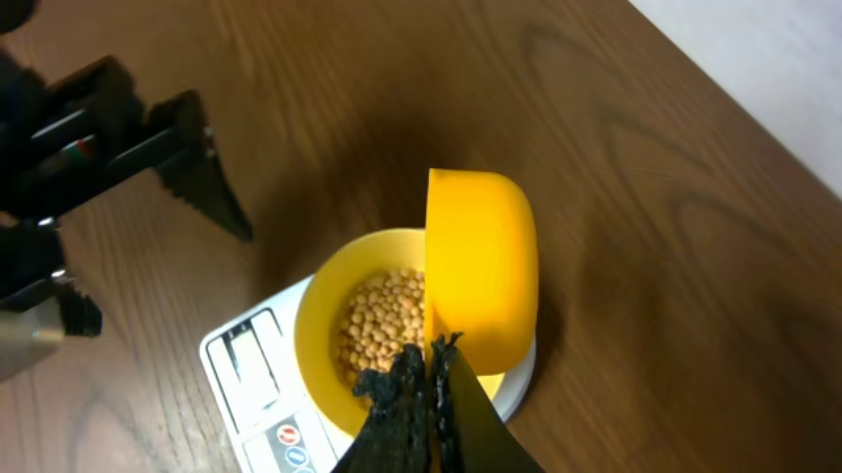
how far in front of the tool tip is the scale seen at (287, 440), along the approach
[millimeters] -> 124
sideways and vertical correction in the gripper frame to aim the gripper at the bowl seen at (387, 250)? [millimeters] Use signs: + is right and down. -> -19, 47
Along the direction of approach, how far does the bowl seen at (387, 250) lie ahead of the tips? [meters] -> 0.163
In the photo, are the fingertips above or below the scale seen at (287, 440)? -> above
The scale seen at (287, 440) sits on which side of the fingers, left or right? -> left
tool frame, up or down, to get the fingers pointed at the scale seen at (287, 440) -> down
